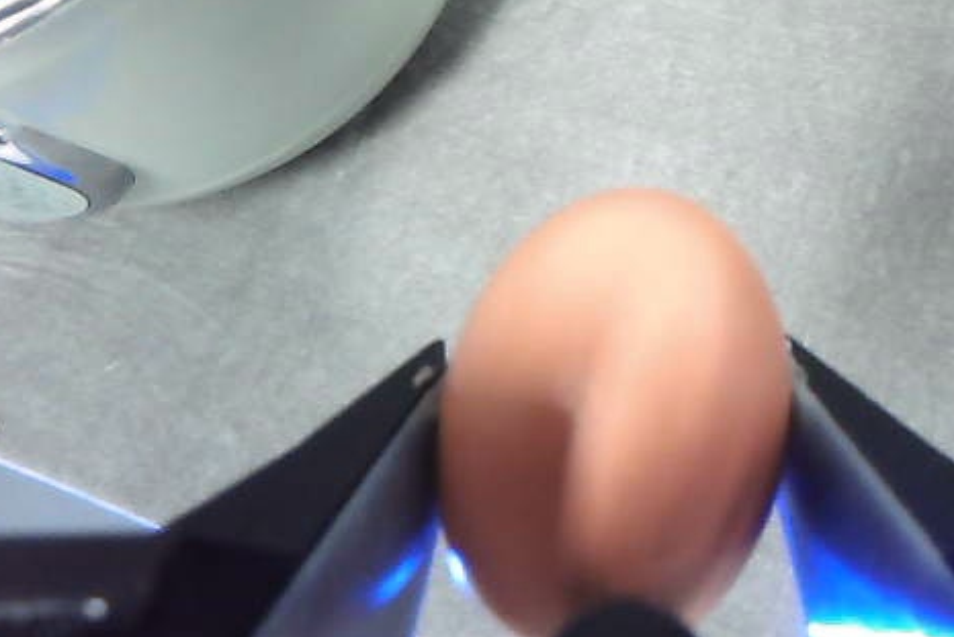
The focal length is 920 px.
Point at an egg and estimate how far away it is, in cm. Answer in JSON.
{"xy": [617, 398], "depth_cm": 9.3}
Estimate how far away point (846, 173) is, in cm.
29.8
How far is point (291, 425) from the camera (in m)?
0.315
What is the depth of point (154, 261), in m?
0.338
